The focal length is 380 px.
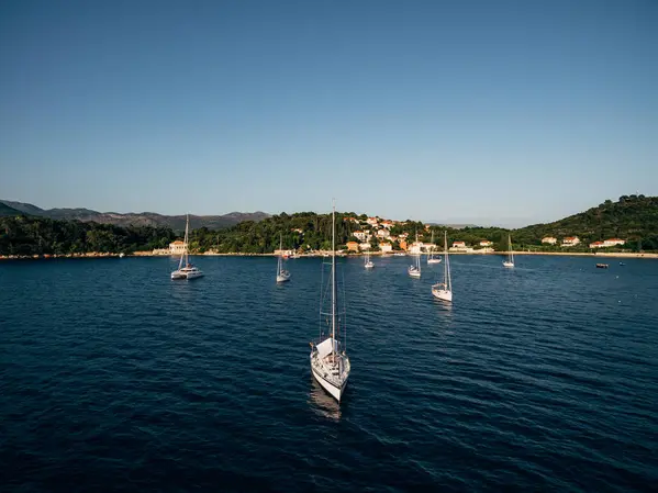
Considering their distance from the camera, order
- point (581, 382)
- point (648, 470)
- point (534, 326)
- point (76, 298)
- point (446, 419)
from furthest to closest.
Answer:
point (76, 298) → point (534, 326) → point (581, 382) → point (446, 419) → point (648, 470)

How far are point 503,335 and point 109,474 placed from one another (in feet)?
152

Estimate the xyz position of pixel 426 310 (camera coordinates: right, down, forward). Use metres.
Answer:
(17.52, 11.51, 68.08)

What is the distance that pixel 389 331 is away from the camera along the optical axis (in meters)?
53.4

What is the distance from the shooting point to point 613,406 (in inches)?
1196

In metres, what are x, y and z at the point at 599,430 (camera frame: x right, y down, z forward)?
(18.97, 12.99, 26.67)

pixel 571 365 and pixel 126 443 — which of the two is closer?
pixel 126 443

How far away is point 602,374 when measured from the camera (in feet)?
121

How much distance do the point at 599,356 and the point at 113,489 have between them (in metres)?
47.1

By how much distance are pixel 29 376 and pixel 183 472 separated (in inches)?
969

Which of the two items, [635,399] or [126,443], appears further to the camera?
[635,399]

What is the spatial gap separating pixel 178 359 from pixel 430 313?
136ft

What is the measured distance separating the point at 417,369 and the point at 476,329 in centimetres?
1971

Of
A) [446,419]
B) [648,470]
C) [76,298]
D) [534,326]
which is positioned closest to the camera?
[648,470]

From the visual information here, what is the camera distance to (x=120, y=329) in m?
53.5

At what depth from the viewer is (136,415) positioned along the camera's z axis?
28415 mm

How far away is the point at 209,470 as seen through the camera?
72.4ft

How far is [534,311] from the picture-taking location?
66732 millimetres

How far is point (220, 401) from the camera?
3088 centimetres

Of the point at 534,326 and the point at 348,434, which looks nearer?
the point at 348,434

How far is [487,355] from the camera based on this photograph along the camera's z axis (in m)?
42.7

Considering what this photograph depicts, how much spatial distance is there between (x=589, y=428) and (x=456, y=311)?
131 ft

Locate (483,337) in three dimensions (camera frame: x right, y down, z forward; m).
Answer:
(20.35, 12.04, 49.89)
